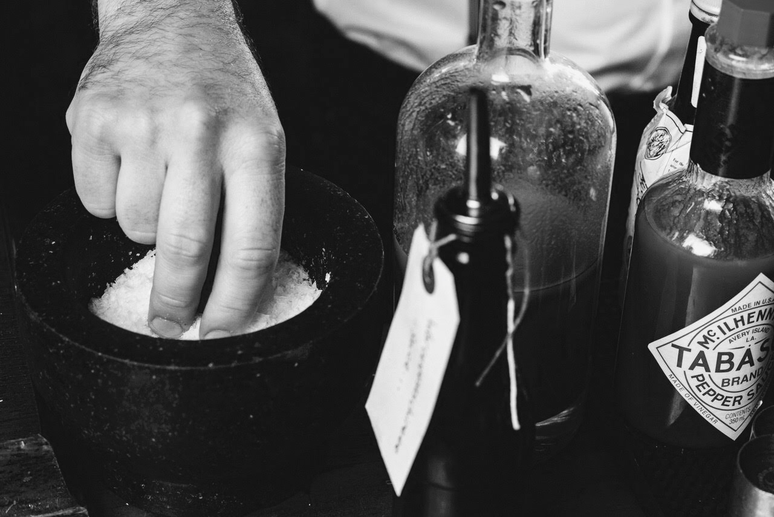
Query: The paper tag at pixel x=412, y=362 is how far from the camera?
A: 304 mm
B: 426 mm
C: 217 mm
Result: B
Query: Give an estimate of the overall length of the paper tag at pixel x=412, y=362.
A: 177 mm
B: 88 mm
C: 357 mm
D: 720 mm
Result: B
